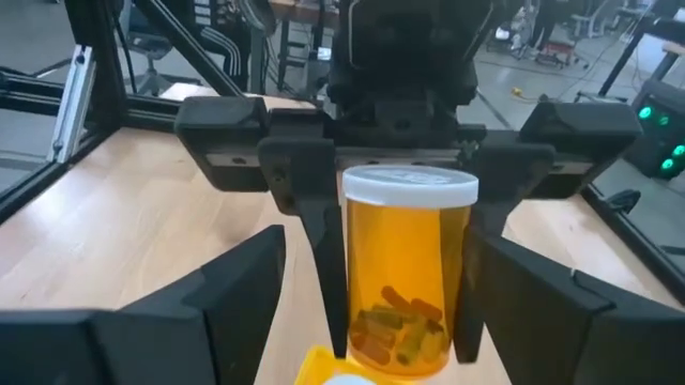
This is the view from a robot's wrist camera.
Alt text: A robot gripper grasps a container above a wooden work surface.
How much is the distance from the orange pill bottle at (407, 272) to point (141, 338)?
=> 75 mm
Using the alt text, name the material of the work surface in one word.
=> Wood
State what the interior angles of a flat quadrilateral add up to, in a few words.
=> 360 degrees
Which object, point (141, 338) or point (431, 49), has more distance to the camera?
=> Point (431, 49)
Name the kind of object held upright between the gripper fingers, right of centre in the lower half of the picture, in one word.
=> Bottle
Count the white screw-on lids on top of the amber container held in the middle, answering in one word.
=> One
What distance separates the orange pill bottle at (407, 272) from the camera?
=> 104 mm
